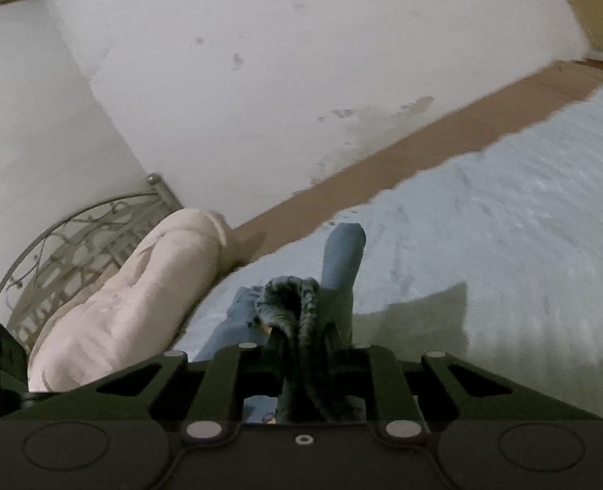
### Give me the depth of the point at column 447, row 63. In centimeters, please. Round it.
~112cm

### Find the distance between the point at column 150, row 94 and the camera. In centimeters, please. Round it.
~173cm

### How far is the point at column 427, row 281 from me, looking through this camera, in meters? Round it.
~0.35m

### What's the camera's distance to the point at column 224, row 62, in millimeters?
~1468mm

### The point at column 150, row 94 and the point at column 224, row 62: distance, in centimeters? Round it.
~58cm

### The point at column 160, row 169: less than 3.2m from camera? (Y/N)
Y

